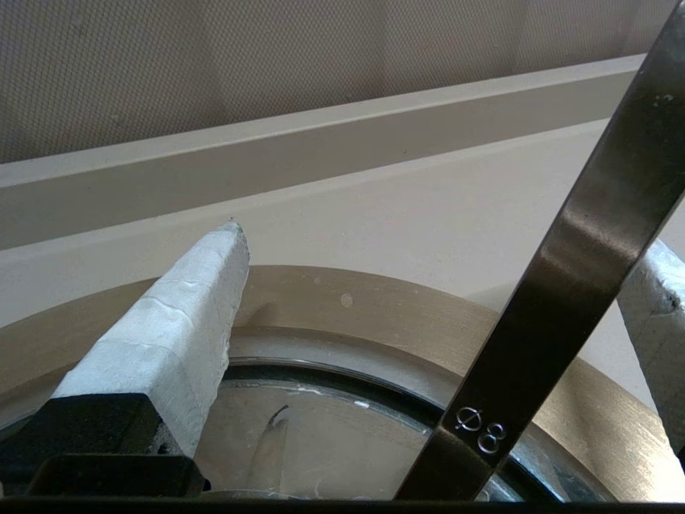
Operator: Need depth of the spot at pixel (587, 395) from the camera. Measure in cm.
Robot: I'd estimate 13.4 cm.
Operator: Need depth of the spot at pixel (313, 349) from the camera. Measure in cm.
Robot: I'd estimate 14.9 cm.
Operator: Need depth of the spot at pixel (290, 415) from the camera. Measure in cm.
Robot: I'd estimate 13.9 cm.
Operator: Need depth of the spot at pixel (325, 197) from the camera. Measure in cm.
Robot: I'd estimate 20.7 cm.
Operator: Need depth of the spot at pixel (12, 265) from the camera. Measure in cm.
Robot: I'd estimate 18.9 cm.
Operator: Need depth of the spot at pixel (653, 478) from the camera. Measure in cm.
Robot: I'd estimate 11.6 cm.
